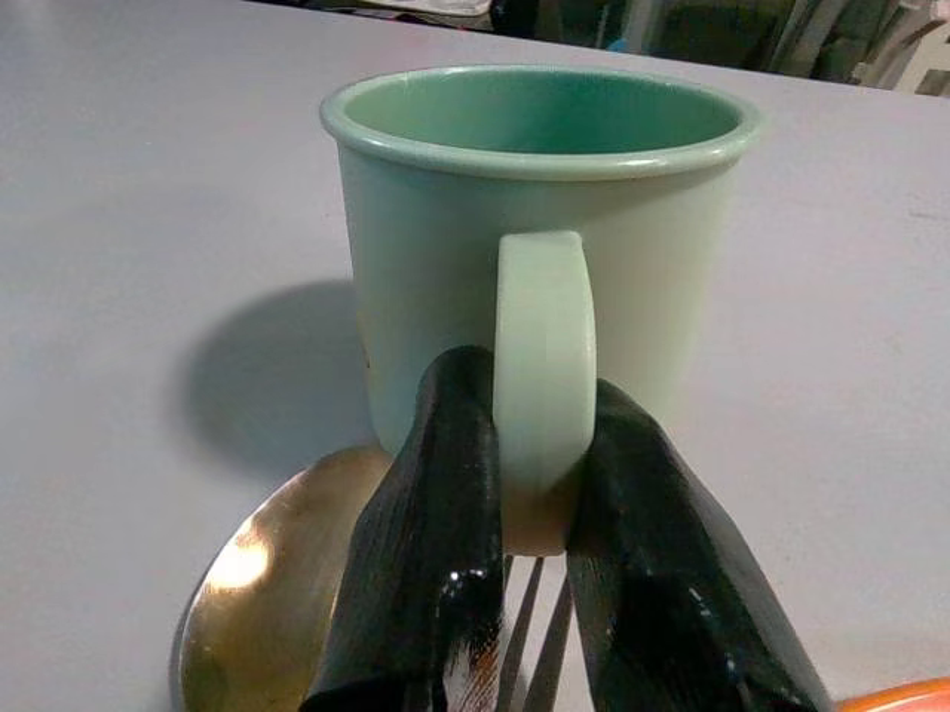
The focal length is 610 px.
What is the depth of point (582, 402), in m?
0.071
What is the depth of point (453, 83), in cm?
16.6
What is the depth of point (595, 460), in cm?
7.0
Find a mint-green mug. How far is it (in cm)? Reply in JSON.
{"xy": [536, 208], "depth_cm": 9.7}
